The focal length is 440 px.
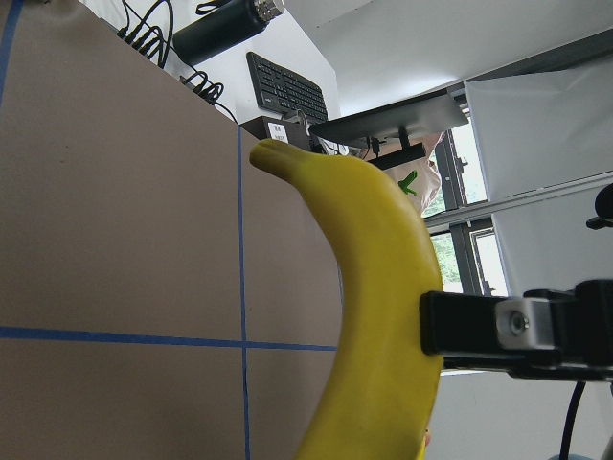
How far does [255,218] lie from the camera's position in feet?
2.657

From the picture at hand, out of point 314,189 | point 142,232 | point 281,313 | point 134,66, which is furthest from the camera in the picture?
point 281,313

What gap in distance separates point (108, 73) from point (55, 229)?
0.231 m

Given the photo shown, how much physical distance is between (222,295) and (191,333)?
3.61 inches

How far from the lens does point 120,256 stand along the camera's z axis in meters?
0.527

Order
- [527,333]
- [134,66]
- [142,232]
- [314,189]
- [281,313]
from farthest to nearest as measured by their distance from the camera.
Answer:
[281,313], [134,66], [142,232], [314,189], [527,333]

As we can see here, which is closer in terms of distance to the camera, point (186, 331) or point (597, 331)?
point (597, 331)

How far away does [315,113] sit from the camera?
1424mm

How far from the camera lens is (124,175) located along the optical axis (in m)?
0.560

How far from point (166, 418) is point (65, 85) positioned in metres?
0.407

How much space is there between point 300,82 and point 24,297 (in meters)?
1.119

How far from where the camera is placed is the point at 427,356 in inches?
6.24

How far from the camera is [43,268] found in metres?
0.441

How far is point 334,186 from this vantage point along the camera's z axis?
0.194m

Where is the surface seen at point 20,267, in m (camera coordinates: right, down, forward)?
(-0.272, 0.034, 0.422)

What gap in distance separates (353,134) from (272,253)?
0.460m

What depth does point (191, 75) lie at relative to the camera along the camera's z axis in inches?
35.31

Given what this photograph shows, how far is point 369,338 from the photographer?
15.9cm

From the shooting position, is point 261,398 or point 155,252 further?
point 261,398

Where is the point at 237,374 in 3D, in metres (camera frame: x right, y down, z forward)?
(-0.105, 0.214, 0.669)

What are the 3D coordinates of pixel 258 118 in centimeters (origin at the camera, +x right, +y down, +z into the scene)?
(-11.0, -25.7, 100.7)

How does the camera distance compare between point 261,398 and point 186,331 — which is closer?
point 186,331

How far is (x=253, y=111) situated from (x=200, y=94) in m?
0.265
